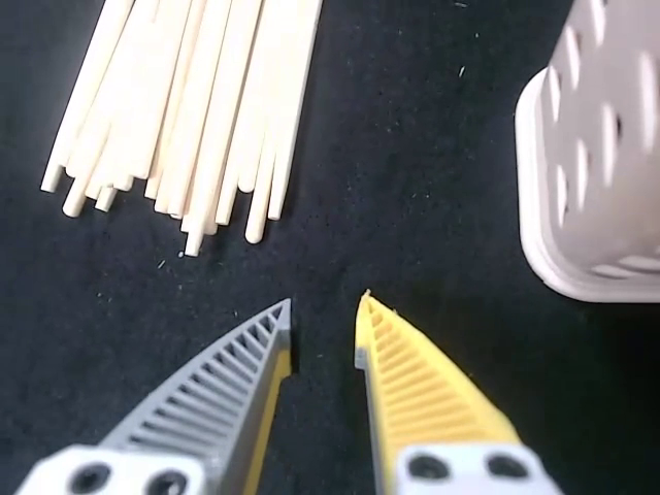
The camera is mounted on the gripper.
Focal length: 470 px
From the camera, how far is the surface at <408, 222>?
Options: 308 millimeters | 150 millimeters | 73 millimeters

150 millimeters

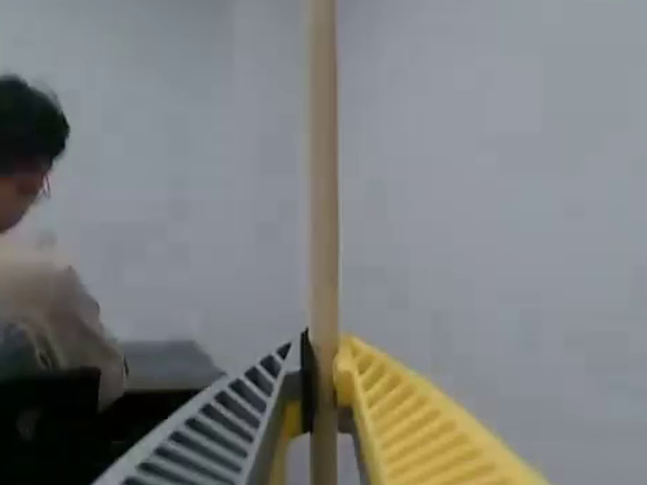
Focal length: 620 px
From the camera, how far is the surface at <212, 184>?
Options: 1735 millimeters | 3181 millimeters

1735 millimeters

